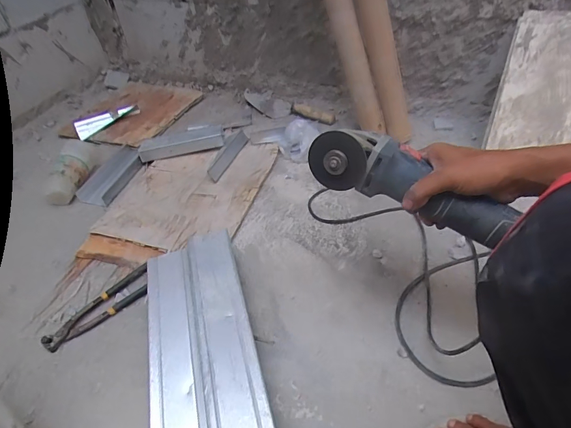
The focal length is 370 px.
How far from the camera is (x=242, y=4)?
3.466ft

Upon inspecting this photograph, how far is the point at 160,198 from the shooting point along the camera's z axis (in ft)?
2.783

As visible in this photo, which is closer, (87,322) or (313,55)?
(87,322)

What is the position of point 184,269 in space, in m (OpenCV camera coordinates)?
(-0.175, 0.096, 0.641)

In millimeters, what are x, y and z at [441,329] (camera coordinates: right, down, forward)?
(242, 179, 574)

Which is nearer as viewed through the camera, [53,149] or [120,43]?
[53,149]

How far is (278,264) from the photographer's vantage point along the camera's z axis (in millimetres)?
702

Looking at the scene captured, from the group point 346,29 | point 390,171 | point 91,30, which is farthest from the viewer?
point 91,30

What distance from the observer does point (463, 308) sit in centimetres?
59.9

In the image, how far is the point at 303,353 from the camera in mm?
575

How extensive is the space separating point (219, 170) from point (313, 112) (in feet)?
1.100

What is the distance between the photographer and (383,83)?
1.014 meters

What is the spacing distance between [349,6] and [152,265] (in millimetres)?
759

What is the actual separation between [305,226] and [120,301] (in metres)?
0.377

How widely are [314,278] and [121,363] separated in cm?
34.6

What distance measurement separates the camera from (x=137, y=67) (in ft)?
4.431

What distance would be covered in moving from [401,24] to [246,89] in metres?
0.526

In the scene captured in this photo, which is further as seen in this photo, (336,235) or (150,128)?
(150,128)

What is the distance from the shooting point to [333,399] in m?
0.529

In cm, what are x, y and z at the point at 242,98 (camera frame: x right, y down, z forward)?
(-13.8, -37.1, 119.4)

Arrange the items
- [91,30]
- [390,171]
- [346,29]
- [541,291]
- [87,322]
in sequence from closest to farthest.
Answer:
[541,291], [390,171], [87,322], [346,29], [91,30]

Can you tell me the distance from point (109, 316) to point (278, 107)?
2.430ft

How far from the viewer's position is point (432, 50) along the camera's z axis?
922mm
